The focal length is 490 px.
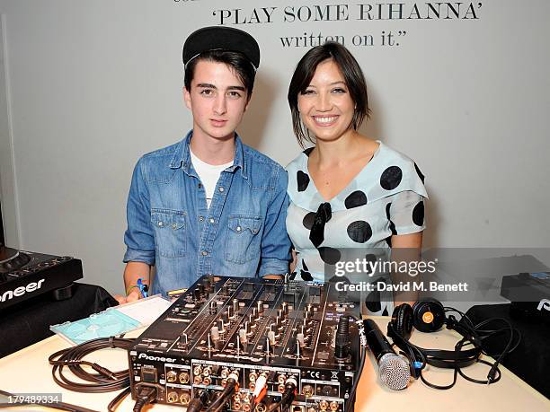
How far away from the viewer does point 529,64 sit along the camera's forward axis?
7.59 ft

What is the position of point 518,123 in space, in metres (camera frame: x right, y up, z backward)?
(1.17, 0.40, -2.37)

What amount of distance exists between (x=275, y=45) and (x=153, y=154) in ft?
3.19

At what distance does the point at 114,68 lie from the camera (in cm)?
258

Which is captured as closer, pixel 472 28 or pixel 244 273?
pixel 244 273

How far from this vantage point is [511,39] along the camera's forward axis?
7.53ft

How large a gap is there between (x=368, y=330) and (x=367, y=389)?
0.54 feet

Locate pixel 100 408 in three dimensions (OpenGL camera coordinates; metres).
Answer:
(-0.34, -0.39, -0.95)

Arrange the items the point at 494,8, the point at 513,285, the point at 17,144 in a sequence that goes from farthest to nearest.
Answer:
the point at 17,144
the point at 494,8
the point at 513,285

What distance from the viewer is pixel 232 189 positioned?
5.78 ft

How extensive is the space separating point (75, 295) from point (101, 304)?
0.09 metres

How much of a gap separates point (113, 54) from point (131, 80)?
17 cm

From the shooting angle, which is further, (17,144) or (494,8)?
(17,144)

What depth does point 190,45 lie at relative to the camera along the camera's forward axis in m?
1.68

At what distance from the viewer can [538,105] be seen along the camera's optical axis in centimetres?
235

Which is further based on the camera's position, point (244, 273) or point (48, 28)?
point (48, 28)

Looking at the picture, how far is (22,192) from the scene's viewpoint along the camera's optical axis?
288cm

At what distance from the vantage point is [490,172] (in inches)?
95.0

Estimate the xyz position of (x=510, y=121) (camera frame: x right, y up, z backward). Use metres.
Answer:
(1.13, 0.41, -2.36)

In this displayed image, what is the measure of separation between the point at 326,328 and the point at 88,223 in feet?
6.96

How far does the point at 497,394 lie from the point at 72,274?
1.11 meters

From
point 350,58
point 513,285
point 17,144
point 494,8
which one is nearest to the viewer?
point 513,285

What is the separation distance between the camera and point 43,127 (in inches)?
109
